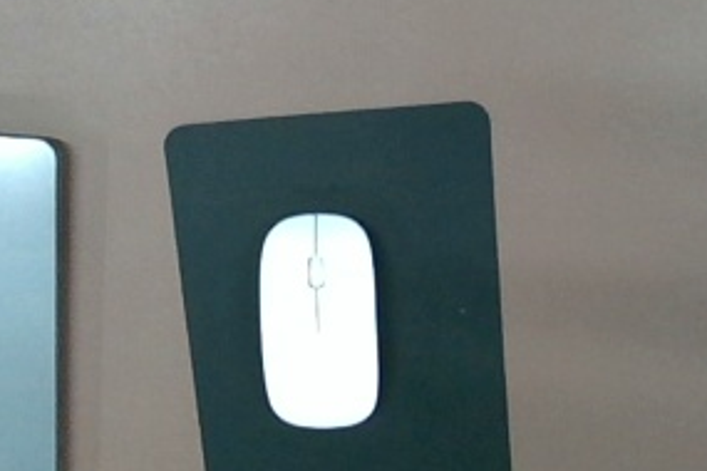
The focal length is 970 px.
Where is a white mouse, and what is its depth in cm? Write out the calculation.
Pixel: (313, 278)
Edges: (314, 213), (323, 426)
Apparent size = √((323 - 314)² + (426 - 213)²) = 213 px
Physical size ≈ 11.1 cm
Depth = focal length × physical size / apparent size = 970 × 11.1 / 213 = 50.5 cm
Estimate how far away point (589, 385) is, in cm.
50.5
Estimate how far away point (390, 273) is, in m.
0.496
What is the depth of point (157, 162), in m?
0.489
